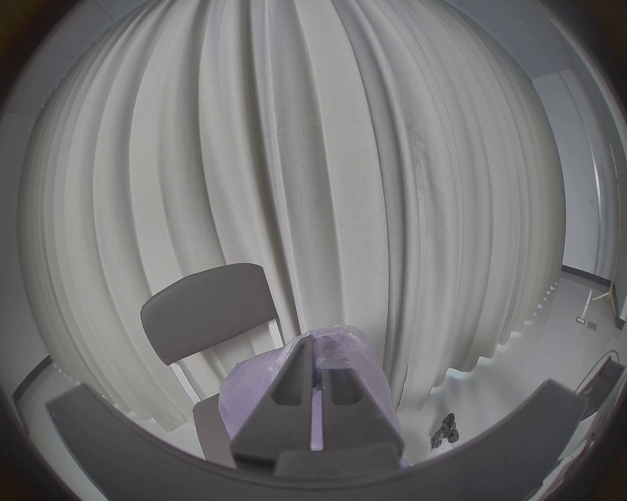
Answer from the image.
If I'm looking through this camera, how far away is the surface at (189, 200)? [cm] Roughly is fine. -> 41
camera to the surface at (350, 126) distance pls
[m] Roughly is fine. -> 0.36
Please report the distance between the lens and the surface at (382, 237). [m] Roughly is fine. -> 0.39
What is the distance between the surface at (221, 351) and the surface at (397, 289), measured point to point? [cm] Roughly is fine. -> 62
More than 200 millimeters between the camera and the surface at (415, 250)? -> Yes.
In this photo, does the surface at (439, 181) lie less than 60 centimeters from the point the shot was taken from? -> Yes.
